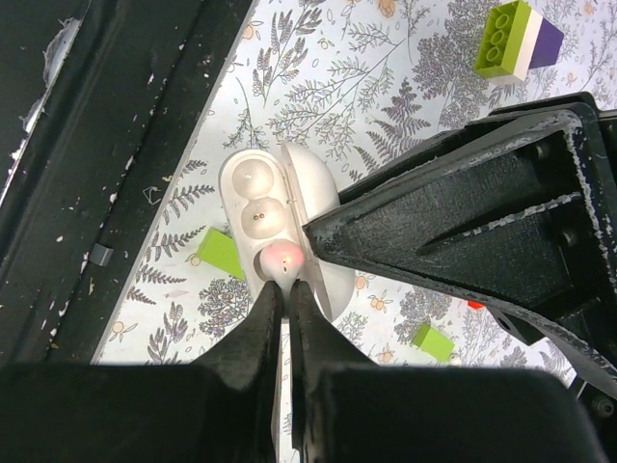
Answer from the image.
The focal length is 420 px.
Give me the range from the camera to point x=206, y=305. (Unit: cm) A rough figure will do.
Approximately 33 cm.
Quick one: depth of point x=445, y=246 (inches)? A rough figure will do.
About 5 in.
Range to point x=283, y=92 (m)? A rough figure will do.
That's 0.33 m.
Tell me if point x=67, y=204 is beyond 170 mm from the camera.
yes
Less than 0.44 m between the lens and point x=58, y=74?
yes
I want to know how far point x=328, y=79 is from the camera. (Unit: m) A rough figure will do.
Close to 0.35 m.
